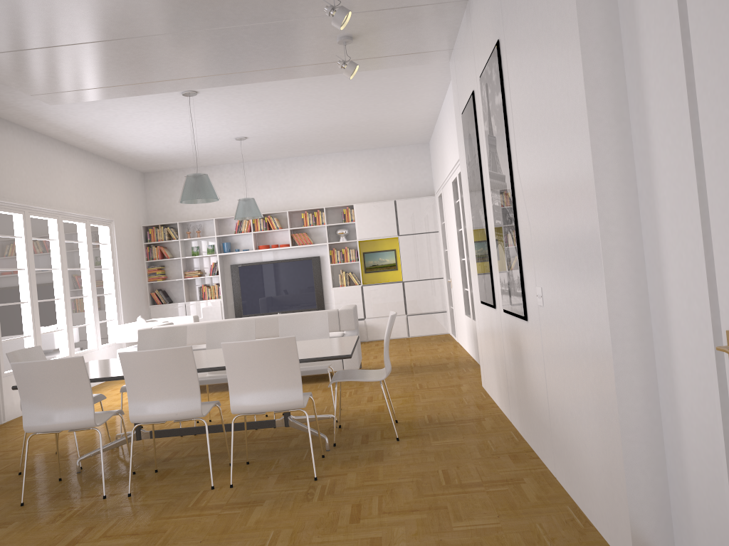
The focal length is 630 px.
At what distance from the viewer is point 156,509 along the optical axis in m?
3.74

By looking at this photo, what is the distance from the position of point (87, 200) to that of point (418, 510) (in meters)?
7.88

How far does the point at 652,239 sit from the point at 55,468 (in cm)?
458

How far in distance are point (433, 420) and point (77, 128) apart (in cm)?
610

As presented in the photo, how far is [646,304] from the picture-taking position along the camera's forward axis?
8.11 ft

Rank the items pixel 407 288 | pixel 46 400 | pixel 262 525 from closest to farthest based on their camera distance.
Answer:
pixel 262 525 → pixel 46 400 → pixel 407 288

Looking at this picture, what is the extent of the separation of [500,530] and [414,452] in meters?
1.40

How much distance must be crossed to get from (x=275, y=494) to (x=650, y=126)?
289cm

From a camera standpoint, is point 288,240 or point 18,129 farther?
point 288,240

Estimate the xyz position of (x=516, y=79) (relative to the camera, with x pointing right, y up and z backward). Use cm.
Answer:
(87, 103, -362)

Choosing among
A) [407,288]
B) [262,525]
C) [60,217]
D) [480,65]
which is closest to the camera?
[262,525]

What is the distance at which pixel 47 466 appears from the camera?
4.95m

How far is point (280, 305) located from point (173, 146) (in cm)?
342

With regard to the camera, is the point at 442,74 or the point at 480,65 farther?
the point at 442,74

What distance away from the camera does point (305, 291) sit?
11.5 metres

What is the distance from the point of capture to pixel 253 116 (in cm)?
851

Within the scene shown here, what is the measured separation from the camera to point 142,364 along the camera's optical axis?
13.1 feet

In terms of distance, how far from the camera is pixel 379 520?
325 cm

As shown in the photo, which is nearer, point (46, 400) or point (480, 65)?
point (46, 400)

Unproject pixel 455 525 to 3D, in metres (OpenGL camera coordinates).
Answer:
(0.45, -1.31, -3.10)

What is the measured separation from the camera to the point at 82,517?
3739mm

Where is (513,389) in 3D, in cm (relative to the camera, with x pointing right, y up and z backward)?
(110, -96, -467)

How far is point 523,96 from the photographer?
3.49 m
